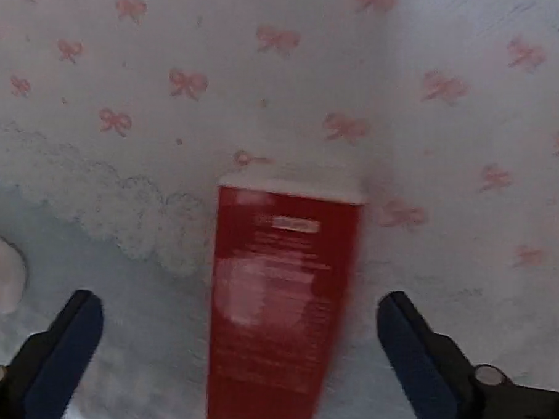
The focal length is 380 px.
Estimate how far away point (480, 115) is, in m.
0.113
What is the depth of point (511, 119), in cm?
10.9
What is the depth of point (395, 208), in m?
0.130
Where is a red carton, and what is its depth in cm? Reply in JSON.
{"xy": [286, 228], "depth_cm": 10.6}
